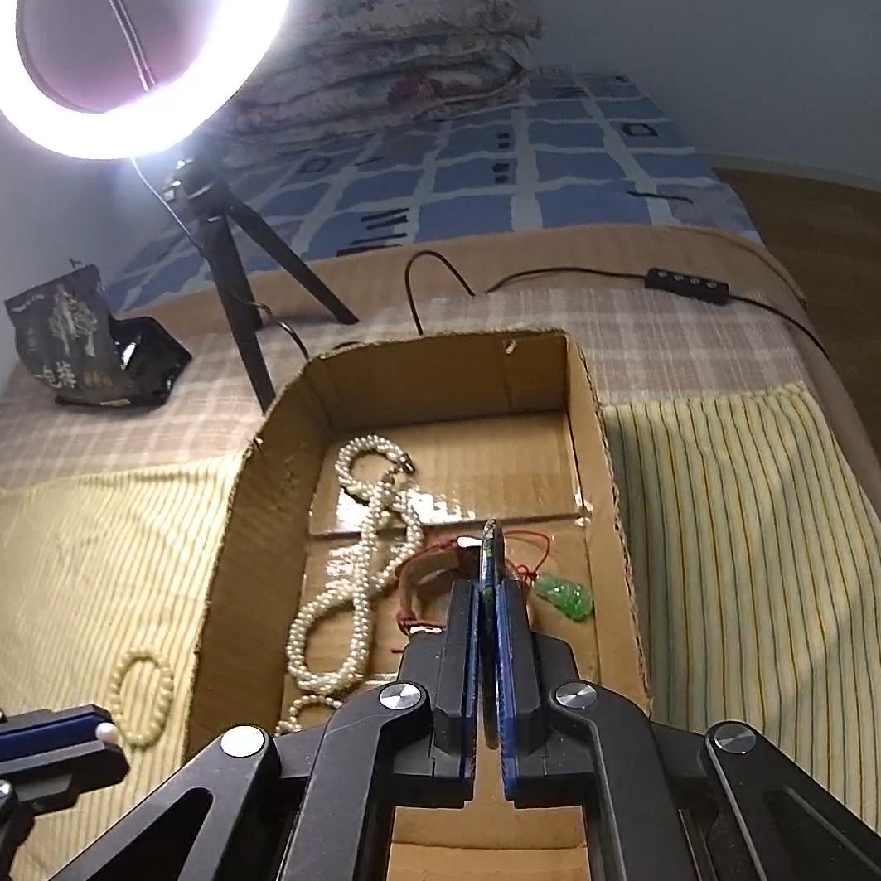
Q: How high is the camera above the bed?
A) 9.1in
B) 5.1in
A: A
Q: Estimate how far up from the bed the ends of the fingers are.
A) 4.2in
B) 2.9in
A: A
